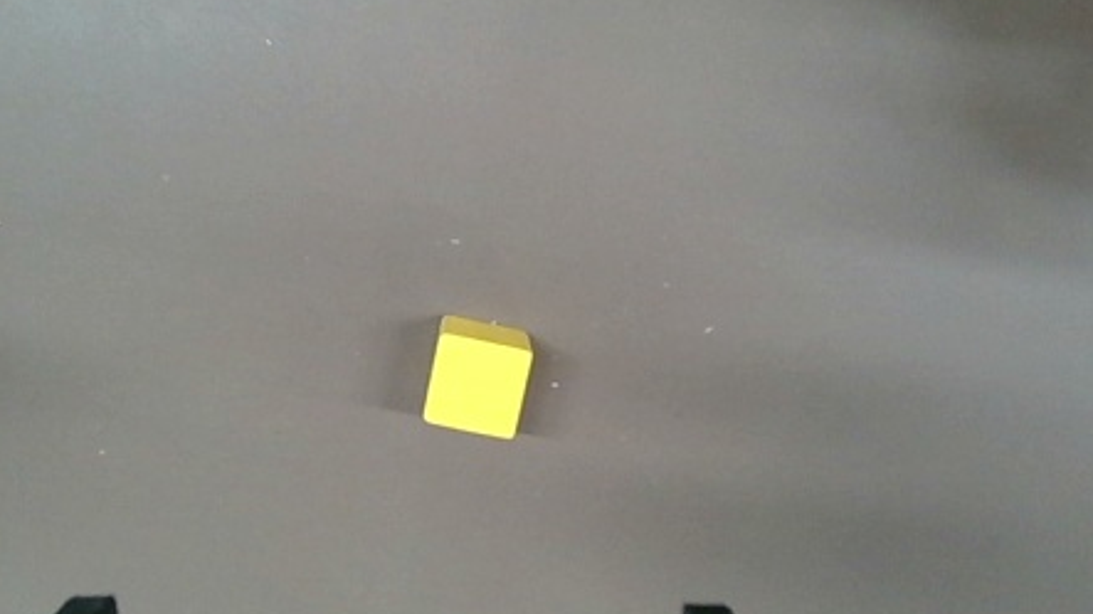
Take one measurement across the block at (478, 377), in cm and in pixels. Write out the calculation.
Physical span: about 5.0 cm
Opposite edges: (432, 368), (526, 387)
Span in the image = sqrt((526 - 432)^2 + (387 - 368)^2) = 96 px
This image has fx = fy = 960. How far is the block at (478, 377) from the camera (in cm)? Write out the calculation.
Distance from the camera = focal length * physical span / span in the image = 960 * 5.0 / 96 = 50.0 cm
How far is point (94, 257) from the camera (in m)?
0.549
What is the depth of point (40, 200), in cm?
54.5
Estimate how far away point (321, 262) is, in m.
0.544
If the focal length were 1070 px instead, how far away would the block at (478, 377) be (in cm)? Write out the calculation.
Distance from the camera = focal length * physical span / span in the image = 1070 * 5.0 / 96 = 55.7 cm
